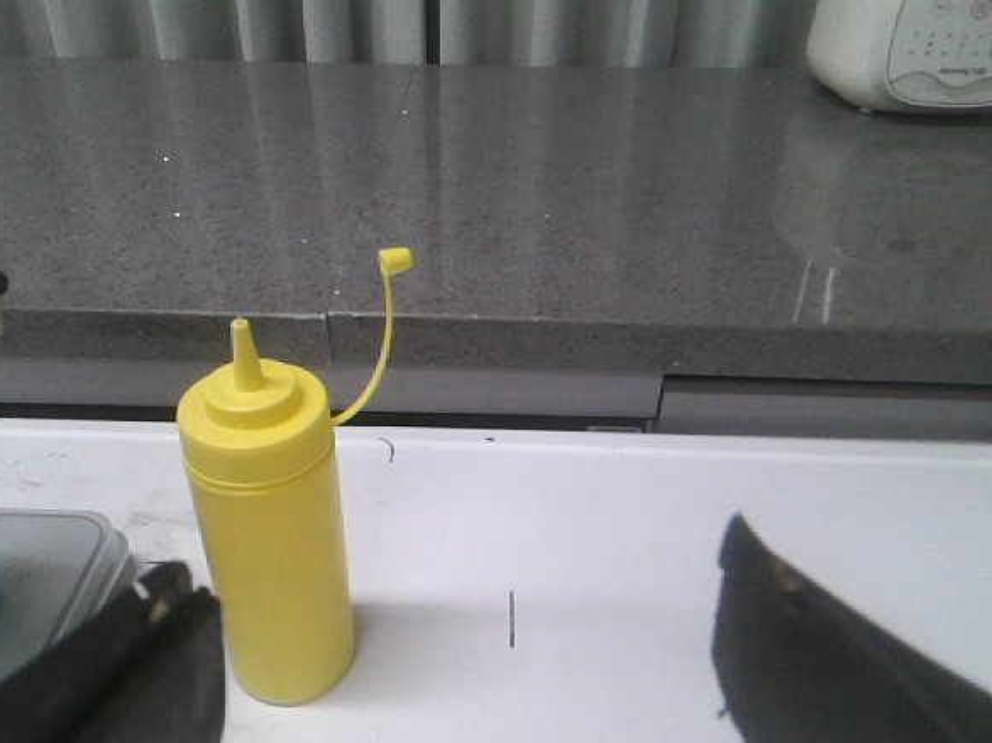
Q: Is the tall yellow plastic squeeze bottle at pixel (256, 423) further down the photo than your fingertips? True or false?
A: false
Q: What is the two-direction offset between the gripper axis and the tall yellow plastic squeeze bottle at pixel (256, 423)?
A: 78 millimetres left, 56 millimetres down
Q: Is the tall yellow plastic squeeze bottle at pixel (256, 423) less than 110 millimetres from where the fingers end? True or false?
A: false
